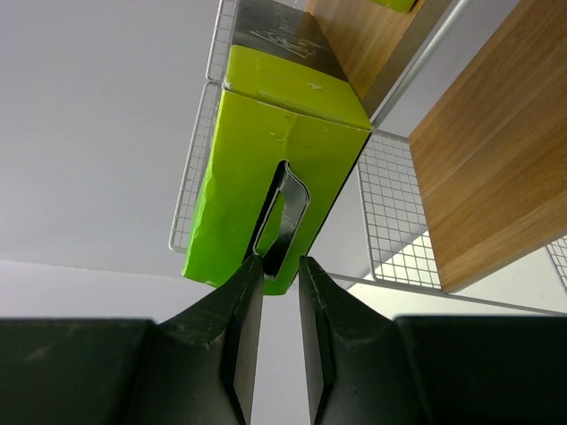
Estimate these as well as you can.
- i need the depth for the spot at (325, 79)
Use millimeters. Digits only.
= 151
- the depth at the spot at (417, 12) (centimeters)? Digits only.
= 11.4
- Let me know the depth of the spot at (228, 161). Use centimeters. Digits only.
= 13.2
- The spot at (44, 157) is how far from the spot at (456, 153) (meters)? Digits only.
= 0.567
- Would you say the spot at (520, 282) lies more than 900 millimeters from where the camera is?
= nope
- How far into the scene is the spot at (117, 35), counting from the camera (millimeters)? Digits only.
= 376
